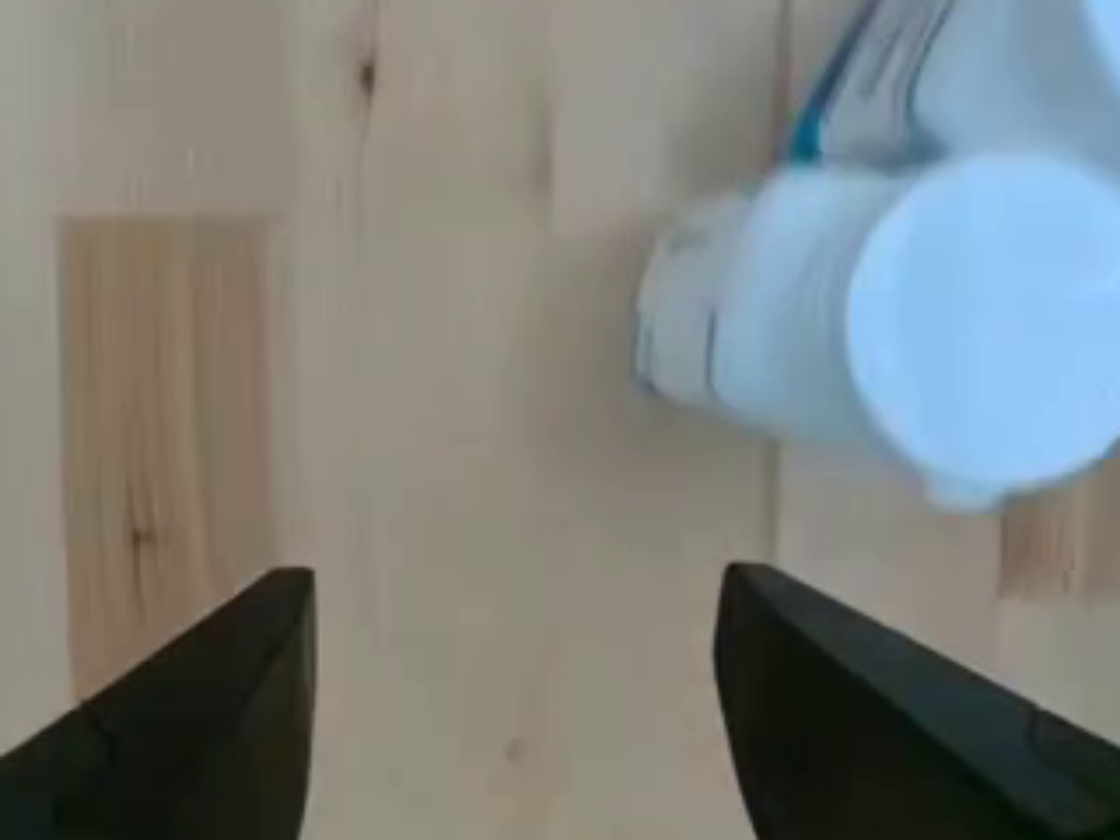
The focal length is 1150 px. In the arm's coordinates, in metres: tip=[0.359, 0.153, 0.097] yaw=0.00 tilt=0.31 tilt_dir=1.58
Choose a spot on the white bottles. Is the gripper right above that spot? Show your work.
White bottles: at (943, 323)
Spot straight below the gripper: (475, 502)
Gap right in the picture ≈ 0.047 m
Gap up in the picture ≈ 0.029 m
Picture right, in the arm's axes = (cos(yaw), sin(yaw)) = (cos(0.00), sin(0.00)) = (1.000, 0.000)
Picture up, in the arm's axes = (-sin(yaw), cos(yaw)) = (0.000, 1.000)
Move = gap right × picture right + gap up × picture up = 0.047 × (1.000, 0.000) + 0.029 × (0.000, 1.000) = (0.047, 0.029) m
New position = tip + move = (0.359, 0.153) + (0.047, 0.029) = (0.406, 0.182) m
Distance to move = √(0.047² + 0.029²) = 0.055 m
Lined up (within 0.02 m)? 0.055 ≥ 0.02, so no
